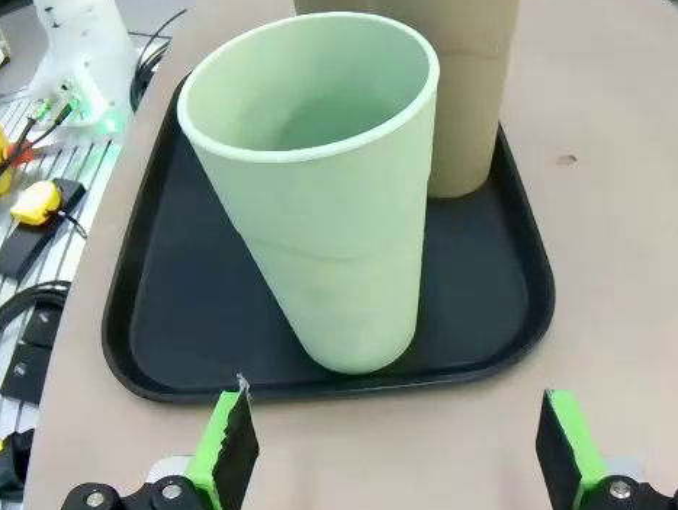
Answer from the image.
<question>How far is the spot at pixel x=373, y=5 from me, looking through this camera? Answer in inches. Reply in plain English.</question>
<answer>In camera coordinates, the spot at pixel x=373, y=5 has a depth of 9.5 in.</answer>
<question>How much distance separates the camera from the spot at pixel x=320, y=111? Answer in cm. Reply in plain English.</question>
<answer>In camera coordinates, the spot at pixel x=320, y=111 has a depth of 21.9 cm.</answer>
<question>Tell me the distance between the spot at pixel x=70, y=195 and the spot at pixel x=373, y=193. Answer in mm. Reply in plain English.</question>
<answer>The spot at pixel x=373, y=193 lies at a distance from the spot at pixel x=70, y=195 of about 565 mm.</answer>
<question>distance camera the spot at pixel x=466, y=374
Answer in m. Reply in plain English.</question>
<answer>From the viewpoint of this photo, the spot at pixel x=466, y=374 is 0.249 m away.</answer>
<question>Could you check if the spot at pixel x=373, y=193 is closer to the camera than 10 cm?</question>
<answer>No</answer>
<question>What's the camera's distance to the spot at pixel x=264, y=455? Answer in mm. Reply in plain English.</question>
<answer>The spot at pixel x=264, y=455 sits 252 mm from the camera.</answer>
